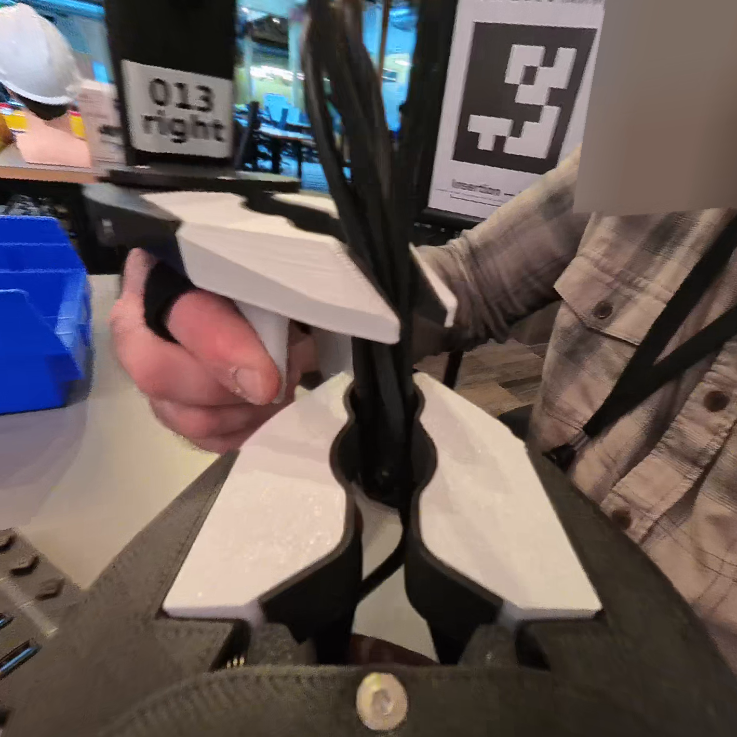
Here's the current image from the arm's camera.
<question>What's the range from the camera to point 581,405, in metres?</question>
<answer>Looks like 0.321 metres.</answer>
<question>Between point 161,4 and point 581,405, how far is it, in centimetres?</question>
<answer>I'd say 32.6 centimetres.</answer>
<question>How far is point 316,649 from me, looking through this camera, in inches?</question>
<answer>Estimated at 7.9 inches.</answer>
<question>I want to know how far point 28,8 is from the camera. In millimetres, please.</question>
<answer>Somewhere near 1285 millimetres.</answer>
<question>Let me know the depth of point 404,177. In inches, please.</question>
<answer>About 3.4 inches.</answer>
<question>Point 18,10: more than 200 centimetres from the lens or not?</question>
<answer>no</answer>
